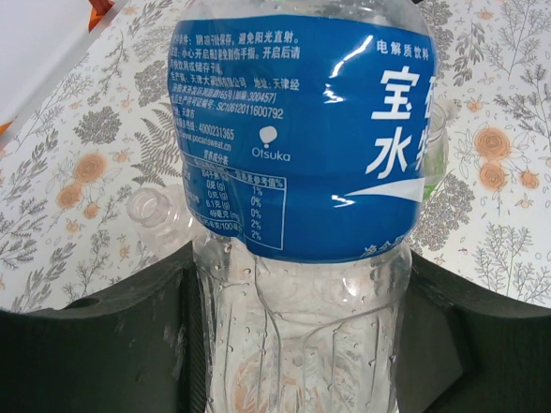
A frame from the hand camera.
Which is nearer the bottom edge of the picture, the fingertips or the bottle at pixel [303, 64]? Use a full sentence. The fingertips are nearer the bottom of the picture than the bottle at pixel [303, 64].
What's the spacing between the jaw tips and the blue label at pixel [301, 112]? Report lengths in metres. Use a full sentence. The distance separating the blue label at pixel [301, 112] from the fingertips is 0.091 metres.
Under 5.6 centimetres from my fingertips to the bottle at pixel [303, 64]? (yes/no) No
